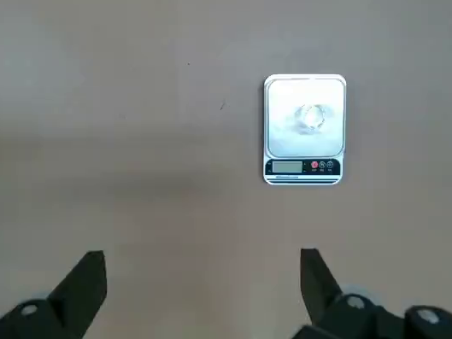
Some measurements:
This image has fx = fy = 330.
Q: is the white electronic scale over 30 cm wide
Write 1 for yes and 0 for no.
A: 0
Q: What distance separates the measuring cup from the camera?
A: 58.7 cm.
